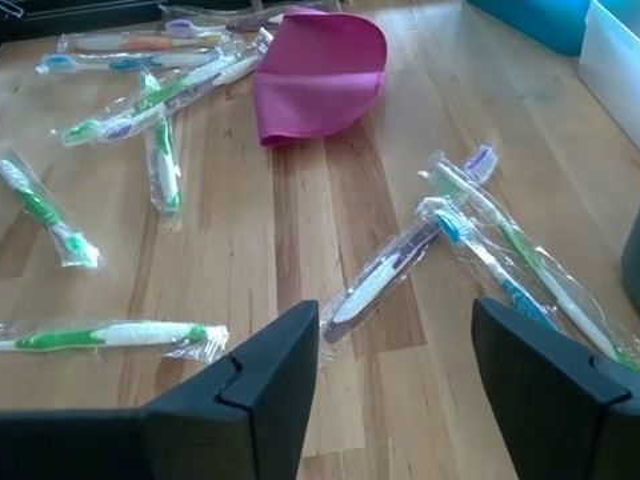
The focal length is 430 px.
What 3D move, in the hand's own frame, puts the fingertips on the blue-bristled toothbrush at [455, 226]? Right 0.050 m, down 0.035 m, forward 0.171 m
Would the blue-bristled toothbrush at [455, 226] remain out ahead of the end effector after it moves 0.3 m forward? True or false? False
